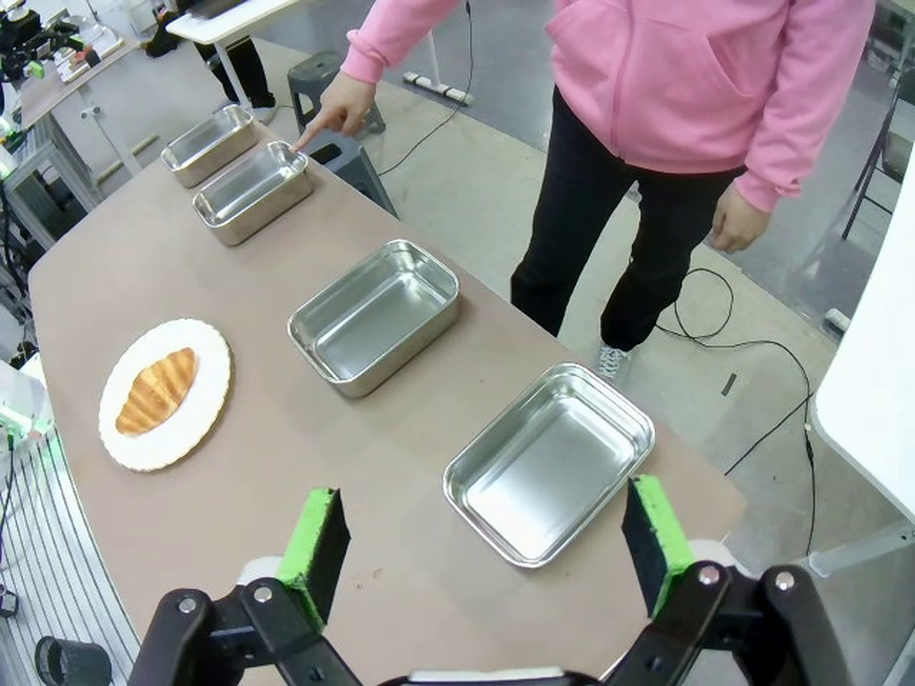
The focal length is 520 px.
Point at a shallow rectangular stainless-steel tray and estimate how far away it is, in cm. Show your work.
Pixel: (551, 460)
Opposite edges: (480, 532), (618, 393)
Span in pixels = √((618 - 480)² + (532 - 393)²) = 196 px
True span ≈ 18.8 cm
Distance from the camera = focal length × true span / span in pixels = 520 × 18.8 / 196 = 49.9 cm
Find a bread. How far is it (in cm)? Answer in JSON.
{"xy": [160, 386], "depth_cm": 57.2}
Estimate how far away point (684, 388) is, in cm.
146.7
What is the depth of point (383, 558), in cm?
47.8
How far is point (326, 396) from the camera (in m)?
0.582
